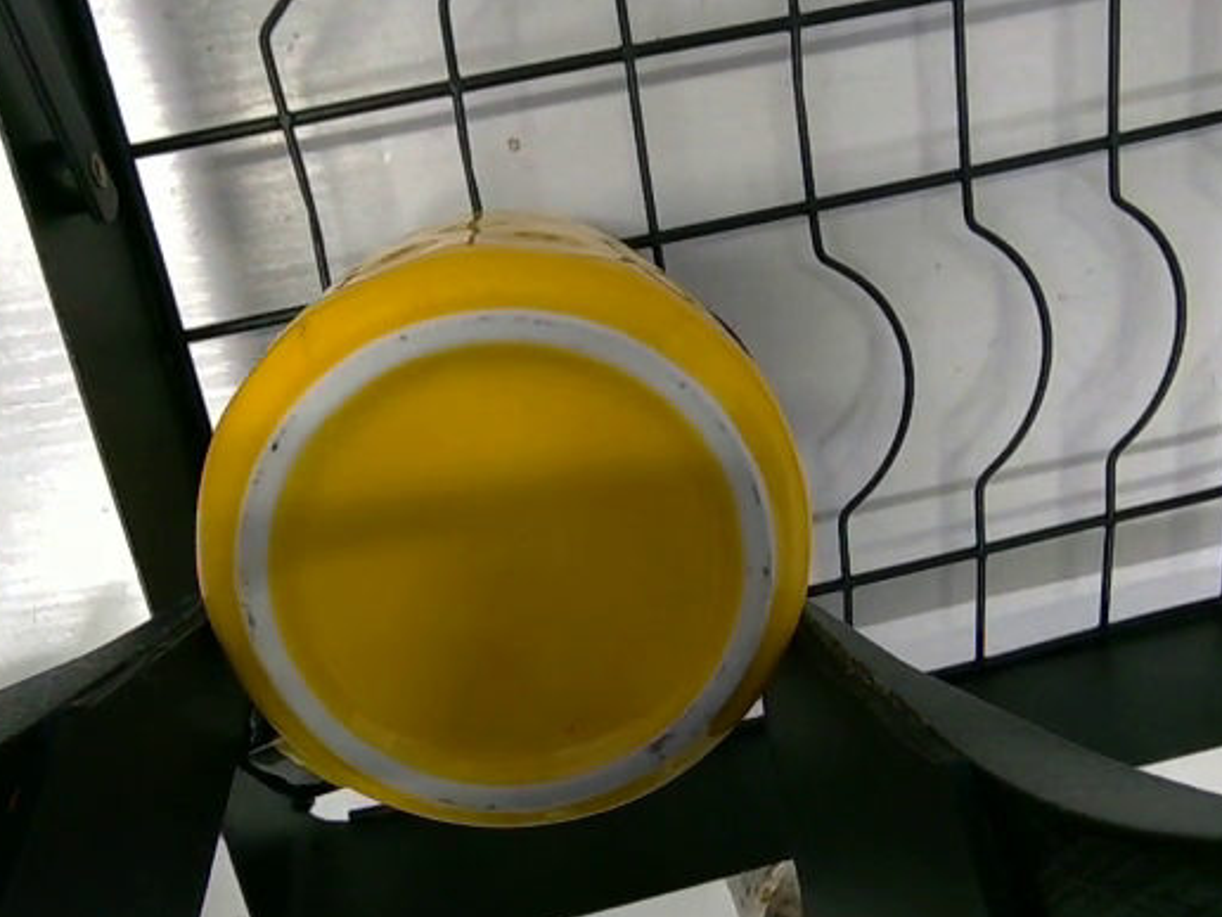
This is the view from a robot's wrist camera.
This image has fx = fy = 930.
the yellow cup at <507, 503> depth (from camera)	4.6 inches
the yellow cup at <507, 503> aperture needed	3.1 inches
